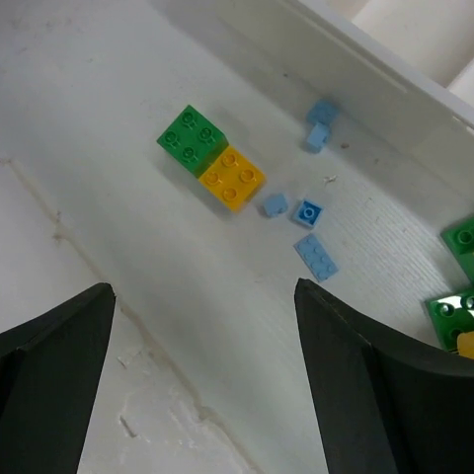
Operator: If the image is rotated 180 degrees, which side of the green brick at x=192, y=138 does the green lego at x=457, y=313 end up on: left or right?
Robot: left
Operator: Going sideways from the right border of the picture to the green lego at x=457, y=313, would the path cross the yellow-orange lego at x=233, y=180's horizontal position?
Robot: no
